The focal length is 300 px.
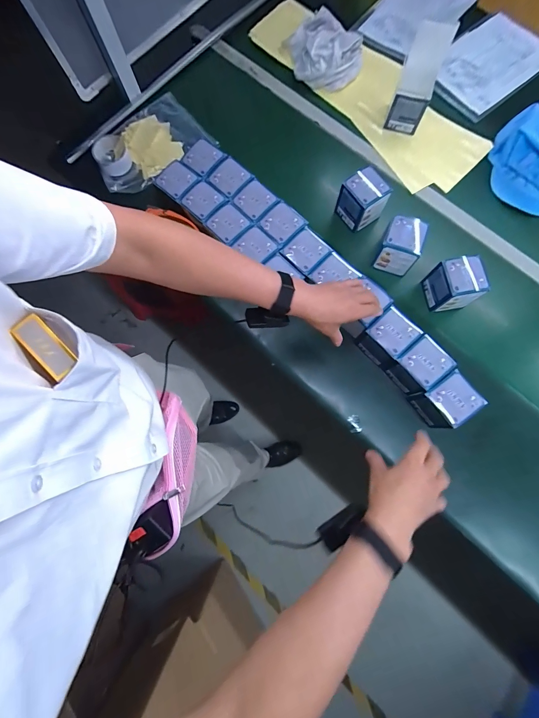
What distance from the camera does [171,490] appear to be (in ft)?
1.45

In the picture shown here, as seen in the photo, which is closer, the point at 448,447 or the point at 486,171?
the point at 448,447

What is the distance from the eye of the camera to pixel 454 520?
63.0 centimetres

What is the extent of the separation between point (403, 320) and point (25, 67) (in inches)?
47.09

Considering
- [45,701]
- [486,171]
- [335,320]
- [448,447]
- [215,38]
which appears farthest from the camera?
[215,38]

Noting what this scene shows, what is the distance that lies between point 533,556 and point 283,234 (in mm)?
851

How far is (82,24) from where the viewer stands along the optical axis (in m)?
0.77

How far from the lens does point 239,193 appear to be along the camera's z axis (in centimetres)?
68.7

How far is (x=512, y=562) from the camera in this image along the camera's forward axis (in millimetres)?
621

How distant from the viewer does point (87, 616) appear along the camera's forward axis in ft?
0.76

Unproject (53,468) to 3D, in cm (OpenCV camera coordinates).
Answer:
(-16.3, 8.3, 22.7)

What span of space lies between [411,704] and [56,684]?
168.9cm

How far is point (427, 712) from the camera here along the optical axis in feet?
3.85

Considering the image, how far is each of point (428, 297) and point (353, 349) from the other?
0.686 ft

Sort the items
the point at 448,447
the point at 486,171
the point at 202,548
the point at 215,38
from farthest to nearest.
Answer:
the point at 202,548 → the point at 215,38 → the point at 486,171 → the point at 448,447

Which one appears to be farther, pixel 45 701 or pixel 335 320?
pixel 335 320

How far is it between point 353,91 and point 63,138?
951 mm

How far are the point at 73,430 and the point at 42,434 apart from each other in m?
0.03

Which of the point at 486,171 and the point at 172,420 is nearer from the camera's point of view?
the point at 172,420

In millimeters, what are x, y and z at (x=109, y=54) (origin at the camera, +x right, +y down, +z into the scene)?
(-461, -876, 887)

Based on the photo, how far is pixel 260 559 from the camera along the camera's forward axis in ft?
3.99

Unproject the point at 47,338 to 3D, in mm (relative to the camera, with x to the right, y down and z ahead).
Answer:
(-178, -16, 242)

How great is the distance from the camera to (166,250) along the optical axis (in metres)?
0.36
